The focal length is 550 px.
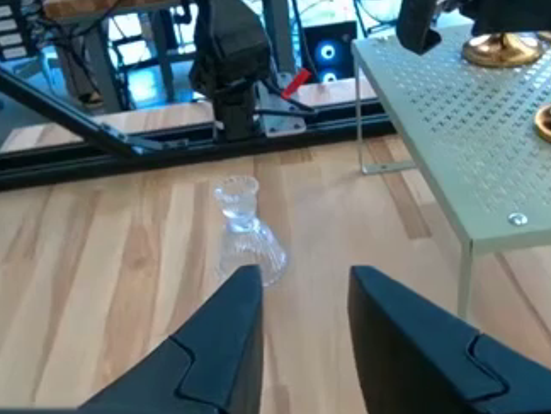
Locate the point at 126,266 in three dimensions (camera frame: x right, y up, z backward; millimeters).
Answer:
(-148, -59, -547)

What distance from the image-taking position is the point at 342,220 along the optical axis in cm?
56.8

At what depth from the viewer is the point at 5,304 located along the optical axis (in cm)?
52.3

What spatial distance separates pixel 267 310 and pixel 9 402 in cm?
21.7

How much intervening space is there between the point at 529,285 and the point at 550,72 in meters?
0.174

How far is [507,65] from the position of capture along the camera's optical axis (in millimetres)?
458

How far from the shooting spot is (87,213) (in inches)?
24.99

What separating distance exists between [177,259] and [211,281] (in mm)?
52

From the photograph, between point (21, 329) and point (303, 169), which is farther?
point (303, 169)

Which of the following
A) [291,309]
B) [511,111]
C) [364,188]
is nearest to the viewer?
[511,111]

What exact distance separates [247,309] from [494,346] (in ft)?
0.114

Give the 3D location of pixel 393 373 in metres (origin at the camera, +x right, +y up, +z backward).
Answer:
(0.017, -0.025, -0.082)

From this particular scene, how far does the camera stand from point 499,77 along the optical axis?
0.449 m

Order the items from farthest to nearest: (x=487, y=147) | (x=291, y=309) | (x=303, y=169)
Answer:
(x=303, y=169), (x=291, y=309), (x=487, y=147)

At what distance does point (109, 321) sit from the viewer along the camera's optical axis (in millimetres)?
490

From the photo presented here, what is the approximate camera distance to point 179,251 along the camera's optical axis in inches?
21.96

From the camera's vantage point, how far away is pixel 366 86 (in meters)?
0.760

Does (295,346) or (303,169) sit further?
(303,169)

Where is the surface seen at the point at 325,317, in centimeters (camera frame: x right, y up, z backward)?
(4.1, -9.2, -46.3)

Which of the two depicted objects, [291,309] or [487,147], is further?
[291,309]

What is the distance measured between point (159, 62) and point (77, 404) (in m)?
2.200

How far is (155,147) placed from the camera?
0.692 meters

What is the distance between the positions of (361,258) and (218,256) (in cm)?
13.9
